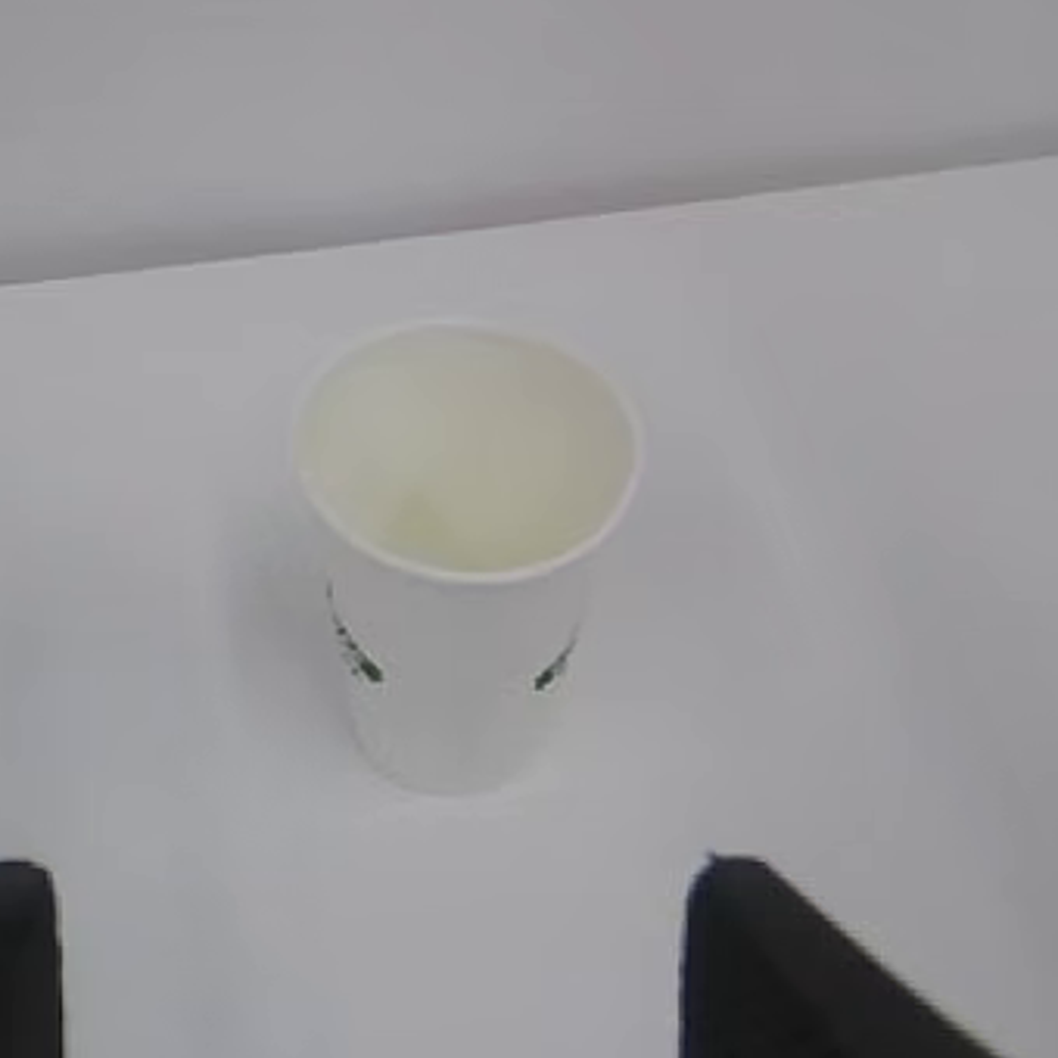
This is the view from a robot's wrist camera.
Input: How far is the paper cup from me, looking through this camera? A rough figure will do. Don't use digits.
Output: seventeen inches
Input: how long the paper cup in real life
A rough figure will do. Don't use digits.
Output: five inches
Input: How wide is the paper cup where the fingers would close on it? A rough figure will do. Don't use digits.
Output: three inches
